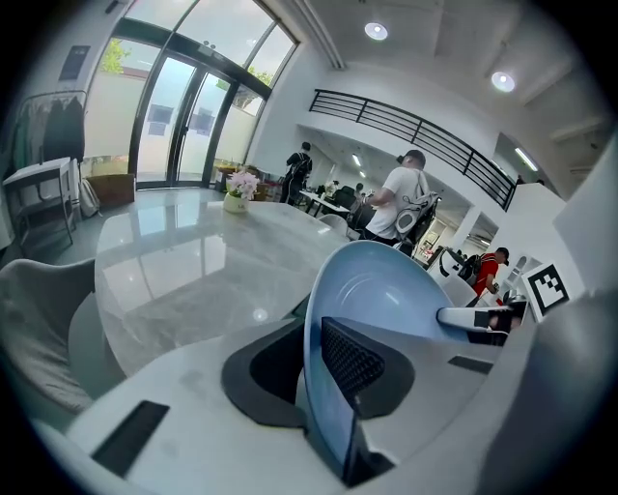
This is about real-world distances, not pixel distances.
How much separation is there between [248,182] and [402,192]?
1132mm

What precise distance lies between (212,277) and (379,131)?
441.4 cm

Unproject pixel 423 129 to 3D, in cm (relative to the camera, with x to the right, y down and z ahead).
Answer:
(273.2, -291.5, 245.4)

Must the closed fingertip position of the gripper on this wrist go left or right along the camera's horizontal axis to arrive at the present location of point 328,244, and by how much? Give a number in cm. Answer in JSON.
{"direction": "right", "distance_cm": 8.4}

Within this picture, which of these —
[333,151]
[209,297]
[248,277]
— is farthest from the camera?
[333,151]

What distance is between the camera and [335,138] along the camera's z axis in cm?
434.2

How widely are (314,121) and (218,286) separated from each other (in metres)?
4.875

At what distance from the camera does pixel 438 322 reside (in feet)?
0.491

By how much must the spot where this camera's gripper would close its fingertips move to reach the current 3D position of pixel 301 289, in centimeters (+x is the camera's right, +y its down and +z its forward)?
(-3.7, 6.7, 30.1)

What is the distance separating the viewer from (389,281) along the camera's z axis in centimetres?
17.5

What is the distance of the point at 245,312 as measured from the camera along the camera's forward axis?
0.280 meters

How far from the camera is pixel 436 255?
2636 mm

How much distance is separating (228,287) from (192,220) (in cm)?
35.7

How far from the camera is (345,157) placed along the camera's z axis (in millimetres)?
4914

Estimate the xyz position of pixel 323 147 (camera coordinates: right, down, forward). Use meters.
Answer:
(0.431, -3.897, 5.012)

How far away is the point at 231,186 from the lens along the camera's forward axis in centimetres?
57.4

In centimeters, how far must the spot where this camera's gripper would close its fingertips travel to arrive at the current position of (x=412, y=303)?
14.3

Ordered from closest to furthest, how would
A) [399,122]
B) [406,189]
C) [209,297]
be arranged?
[209,297], [406,189], [399,122]

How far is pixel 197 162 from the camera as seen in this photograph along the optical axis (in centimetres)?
229.9

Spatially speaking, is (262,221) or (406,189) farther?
(406,189)

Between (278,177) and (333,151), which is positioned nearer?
(278,177)

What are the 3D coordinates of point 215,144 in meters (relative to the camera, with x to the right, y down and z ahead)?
(-2.022, -2.180, 2.372)

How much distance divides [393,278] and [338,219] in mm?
1157

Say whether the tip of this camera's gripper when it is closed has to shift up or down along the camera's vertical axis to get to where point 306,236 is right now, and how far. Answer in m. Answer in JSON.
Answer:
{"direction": "up", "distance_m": 0.113}

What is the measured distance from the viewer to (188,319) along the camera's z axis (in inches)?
8.20

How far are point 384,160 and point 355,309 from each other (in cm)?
501.3

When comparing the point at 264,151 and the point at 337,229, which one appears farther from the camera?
the point at 264,151
